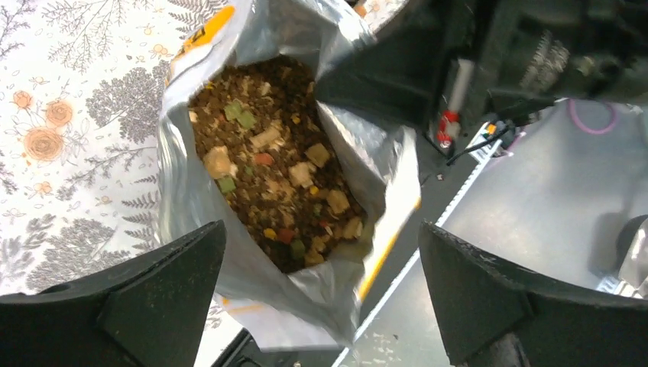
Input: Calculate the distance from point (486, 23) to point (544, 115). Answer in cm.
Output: About 52.4cm, straight-line.
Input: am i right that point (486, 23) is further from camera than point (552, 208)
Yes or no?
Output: No.
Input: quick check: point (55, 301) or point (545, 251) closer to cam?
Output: The nearer one is point (55, 301).
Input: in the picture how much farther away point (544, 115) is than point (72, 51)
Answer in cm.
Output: I'd say 18.1cm.
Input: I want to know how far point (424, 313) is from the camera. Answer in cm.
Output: That's 51.4cm.
